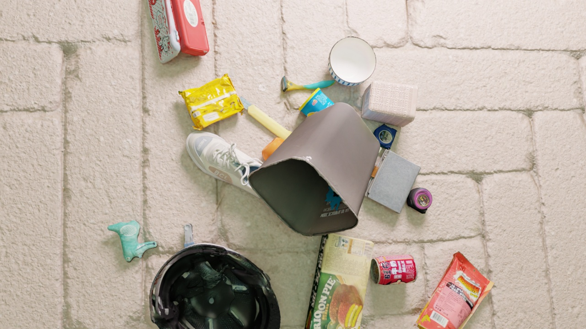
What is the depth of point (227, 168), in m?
0.904
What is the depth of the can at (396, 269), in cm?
98.9
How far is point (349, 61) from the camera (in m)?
0.999
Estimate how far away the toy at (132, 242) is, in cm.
92.9
